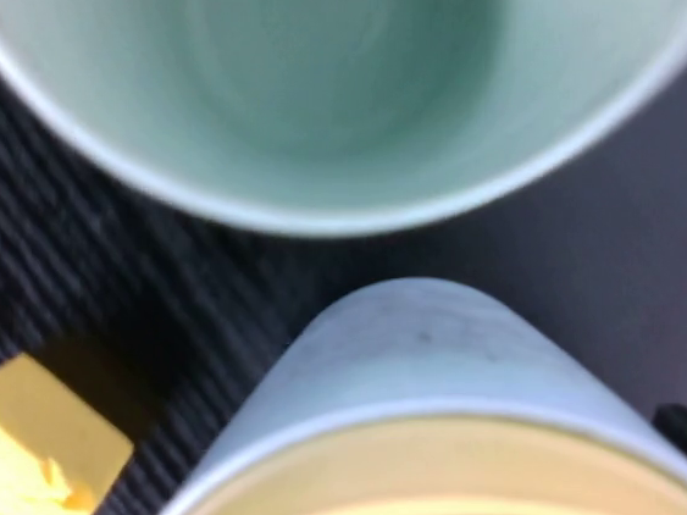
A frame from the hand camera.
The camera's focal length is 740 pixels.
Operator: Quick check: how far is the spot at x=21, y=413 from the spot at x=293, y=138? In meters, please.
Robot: roughly 0.082 m
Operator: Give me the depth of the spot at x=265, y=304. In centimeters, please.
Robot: roughly 17.8 cm
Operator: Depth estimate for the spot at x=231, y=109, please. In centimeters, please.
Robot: roughly 16.6 cm
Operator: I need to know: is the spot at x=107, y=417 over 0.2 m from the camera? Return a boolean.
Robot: false
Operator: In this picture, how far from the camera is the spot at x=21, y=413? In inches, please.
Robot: roughly 5.9 in
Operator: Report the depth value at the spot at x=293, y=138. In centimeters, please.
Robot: roughly 16.7 cm
